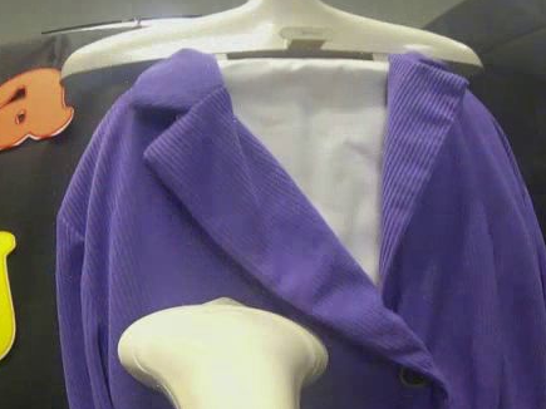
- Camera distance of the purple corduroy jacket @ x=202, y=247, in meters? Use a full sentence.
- In camera coordinates, the purple corduroy jacket @ x=202, y=247 has a depth of 0.237m.
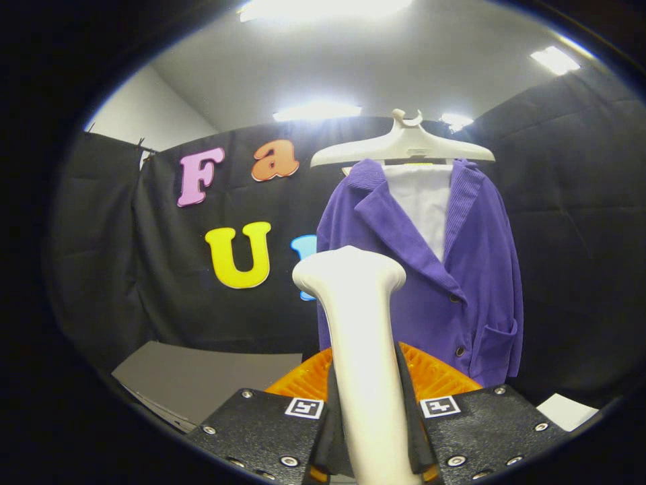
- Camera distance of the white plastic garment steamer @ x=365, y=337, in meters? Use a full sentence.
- In camera coordinates, the white plastic garment steamer @ x=365, y=337 has a depth of 0.113m.
